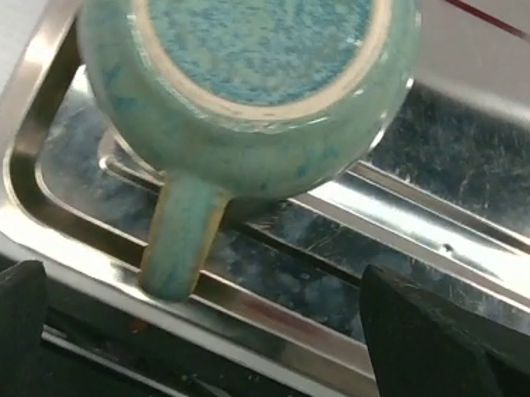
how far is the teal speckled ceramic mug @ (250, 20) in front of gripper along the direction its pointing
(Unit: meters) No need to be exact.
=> 0.05 meters
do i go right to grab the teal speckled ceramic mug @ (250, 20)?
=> yes
